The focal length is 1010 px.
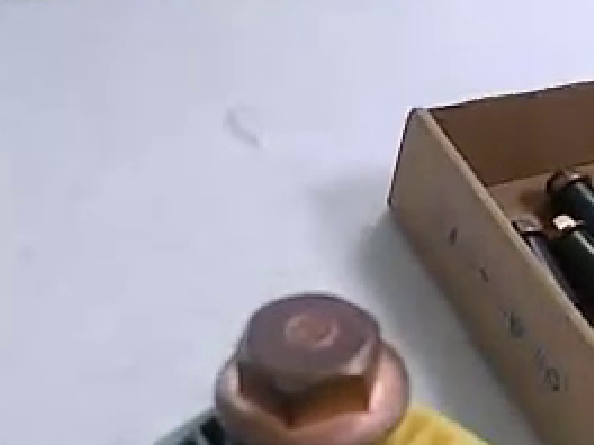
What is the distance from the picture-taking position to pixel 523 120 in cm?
39.9

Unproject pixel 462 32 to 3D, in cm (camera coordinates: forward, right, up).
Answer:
(50.7, 8.4, 9.6)

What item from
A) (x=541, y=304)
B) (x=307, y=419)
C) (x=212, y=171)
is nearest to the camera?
(x=307, y=419)

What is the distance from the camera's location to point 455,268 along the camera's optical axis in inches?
14.15

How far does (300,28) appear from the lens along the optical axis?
1.615 ft

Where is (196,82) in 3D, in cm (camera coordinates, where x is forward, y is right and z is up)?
(45.2, -4.4, 6.2)

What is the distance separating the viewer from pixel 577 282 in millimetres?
371

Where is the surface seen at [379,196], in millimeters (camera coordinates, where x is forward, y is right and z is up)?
(409, 33, 10)

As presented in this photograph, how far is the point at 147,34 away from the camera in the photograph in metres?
0.47

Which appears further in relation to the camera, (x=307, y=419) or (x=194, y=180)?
(x=194, y=180)

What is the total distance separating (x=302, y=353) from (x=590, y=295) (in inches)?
10.92

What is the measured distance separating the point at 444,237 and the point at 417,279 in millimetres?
24

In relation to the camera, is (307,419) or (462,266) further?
(462,266)

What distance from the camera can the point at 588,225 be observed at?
1.271 ft

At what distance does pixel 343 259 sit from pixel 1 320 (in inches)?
4.78

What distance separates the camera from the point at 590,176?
43.1 cm

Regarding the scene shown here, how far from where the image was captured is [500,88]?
476 mm

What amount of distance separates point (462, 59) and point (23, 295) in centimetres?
24.4

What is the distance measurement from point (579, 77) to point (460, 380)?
0.693ft

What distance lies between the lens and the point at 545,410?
0.32 m

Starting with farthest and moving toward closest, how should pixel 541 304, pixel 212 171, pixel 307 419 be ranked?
1. pixel 212 171
2. pixel 541 304
3. pixel 307 419

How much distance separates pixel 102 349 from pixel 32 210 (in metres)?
0.07
